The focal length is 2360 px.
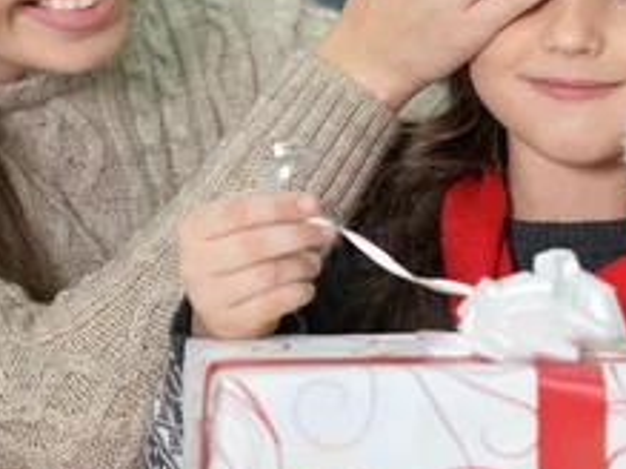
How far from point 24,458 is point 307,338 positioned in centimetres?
36

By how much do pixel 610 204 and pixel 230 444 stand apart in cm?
48

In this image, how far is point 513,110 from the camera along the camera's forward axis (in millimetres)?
1524

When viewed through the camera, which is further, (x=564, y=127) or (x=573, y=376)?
(x=564, y=127)

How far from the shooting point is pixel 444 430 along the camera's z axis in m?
1.18

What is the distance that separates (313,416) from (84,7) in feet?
2.15

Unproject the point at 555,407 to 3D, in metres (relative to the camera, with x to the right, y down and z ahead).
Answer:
(0.12, 0.09, 1.18)

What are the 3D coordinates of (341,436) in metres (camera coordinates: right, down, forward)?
(0.01, 0.10, 1.18)

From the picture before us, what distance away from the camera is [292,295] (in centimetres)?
134

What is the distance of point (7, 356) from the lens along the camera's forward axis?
1613 millimetres

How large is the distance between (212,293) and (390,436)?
0.66 feet

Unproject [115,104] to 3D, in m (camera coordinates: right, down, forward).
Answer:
(-0.16, -0.11, 1.93)

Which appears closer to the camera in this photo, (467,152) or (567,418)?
(567,418)

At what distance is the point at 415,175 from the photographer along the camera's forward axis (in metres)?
1.65

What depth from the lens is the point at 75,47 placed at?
1752 mm

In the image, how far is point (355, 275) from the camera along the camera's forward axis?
1.66 metres

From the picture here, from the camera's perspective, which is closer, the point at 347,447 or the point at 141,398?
the point at 347,447

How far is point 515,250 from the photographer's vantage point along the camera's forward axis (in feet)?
5.24

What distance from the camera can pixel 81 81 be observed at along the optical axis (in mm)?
1920

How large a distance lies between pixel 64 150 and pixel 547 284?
0.76 m

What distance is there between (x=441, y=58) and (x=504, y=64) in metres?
0.04
